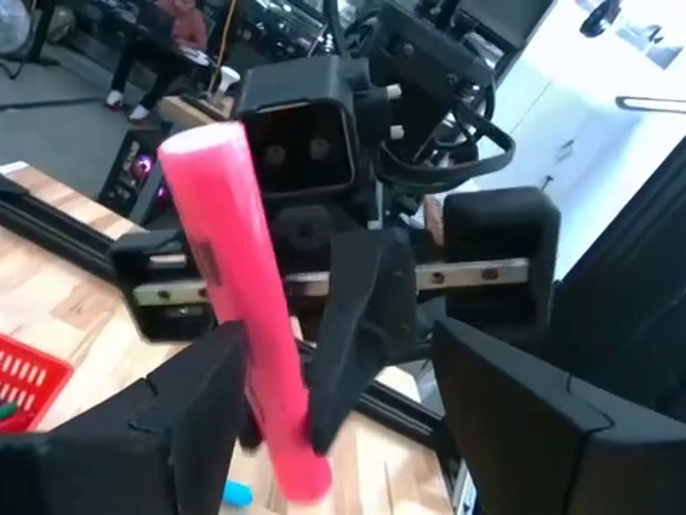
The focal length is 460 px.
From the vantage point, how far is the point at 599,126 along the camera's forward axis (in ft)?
12.145

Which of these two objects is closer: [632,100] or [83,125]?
[83,125]

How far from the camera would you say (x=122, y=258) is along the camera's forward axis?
0.647 ft

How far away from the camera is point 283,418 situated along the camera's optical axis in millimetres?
126

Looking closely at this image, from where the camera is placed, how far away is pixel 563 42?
3.687 m

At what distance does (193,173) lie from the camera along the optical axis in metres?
0.092

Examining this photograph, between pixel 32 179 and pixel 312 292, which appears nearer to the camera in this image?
pixel 312 292

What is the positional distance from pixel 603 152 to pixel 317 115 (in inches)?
161.95

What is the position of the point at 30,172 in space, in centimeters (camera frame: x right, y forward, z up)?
(-48.8, 68.0, 13.3)

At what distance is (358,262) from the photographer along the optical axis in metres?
0.169

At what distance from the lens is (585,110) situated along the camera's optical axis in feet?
12.205

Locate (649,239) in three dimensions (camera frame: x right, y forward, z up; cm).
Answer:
(36.4, 58.2, 2.1)

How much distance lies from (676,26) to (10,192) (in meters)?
4.291

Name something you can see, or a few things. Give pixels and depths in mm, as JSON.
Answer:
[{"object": "marker", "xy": [249, 286], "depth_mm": 105}]

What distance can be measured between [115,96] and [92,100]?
322mm

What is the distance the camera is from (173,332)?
0.219 metres

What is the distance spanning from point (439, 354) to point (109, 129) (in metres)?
4.093

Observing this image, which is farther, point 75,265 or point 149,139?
point 149,139
